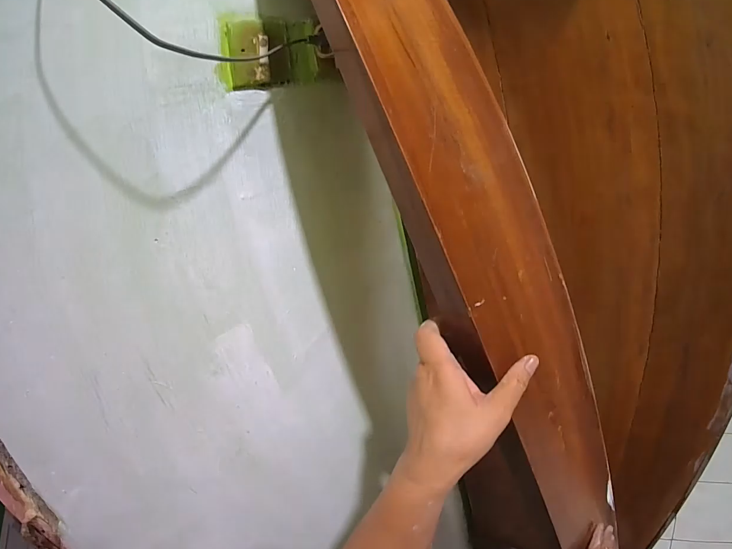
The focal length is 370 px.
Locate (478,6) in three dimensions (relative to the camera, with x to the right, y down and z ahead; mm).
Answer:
(117, -317, 330)

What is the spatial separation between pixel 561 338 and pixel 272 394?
33.7 centimetres

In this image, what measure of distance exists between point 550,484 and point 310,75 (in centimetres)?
55.6

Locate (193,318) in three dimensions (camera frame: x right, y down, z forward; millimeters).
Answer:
(-180, 44, 345)

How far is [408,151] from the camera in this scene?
25.8 centimetres

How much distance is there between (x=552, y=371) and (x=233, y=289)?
34.4 cm

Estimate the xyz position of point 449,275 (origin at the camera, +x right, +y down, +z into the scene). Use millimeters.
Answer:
(64, 1, 276)

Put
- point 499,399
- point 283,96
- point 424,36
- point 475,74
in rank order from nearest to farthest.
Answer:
point 499,399, point 424,36, point 475,74, point 283,96

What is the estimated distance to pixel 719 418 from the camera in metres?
0.29

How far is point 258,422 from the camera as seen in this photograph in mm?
403

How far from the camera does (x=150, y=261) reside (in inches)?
12.16

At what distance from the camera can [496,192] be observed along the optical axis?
30.5cm

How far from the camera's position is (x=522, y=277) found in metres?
0.31

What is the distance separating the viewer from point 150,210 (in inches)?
11.90

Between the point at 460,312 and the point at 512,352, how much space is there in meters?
0.06

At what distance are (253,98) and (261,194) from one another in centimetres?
11.0

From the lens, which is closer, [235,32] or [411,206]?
[411,206]

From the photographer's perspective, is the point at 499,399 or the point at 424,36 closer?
the point at 499,399

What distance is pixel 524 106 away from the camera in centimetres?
35.8

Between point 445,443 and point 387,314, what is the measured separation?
0.32 m

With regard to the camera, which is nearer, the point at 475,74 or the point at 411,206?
the point at 411,206

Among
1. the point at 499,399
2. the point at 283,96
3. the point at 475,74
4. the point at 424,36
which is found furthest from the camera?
the point at 283,96

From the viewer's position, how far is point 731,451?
0.80m
